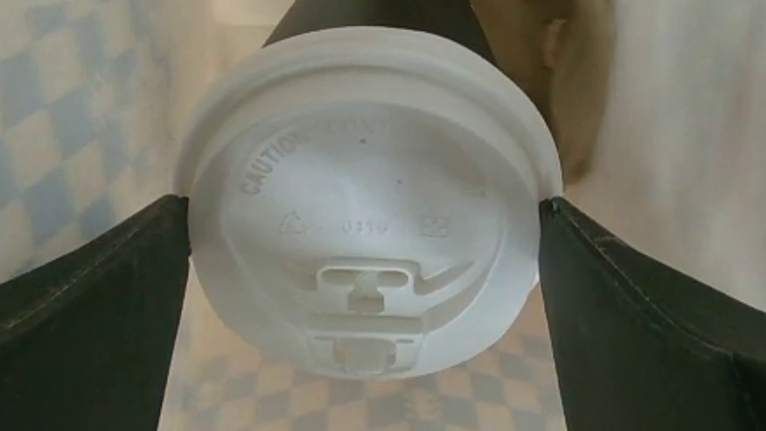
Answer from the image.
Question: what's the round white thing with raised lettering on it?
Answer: a plastic lid on a takeout cup

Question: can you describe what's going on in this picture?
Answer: dark gripper fingers are on either side of a cup with a white plastic lid, seen from above. the background is blurry, with blue and white checks on the left and more checks along the bottom.

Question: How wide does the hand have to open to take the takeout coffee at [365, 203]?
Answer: 82 millimeters

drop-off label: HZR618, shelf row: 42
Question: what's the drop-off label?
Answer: HZR618

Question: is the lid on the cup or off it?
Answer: on the cup

